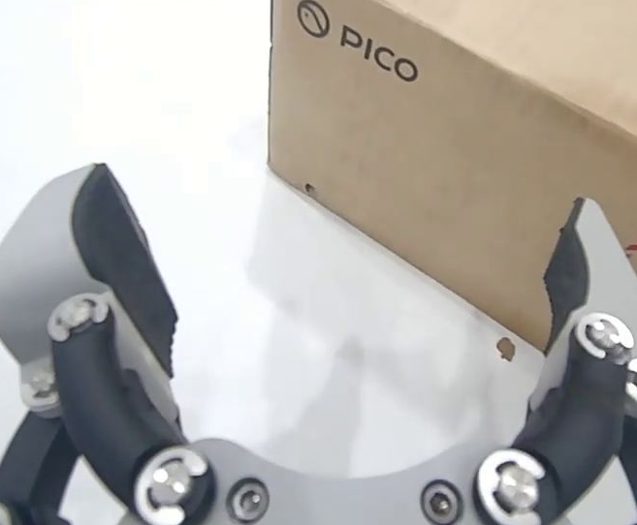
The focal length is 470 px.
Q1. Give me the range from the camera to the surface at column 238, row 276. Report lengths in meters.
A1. Around 0.286 m.

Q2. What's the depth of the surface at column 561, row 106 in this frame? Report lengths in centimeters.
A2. Approximately 15.1 cm.

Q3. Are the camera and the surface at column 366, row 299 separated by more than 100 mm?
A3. yes

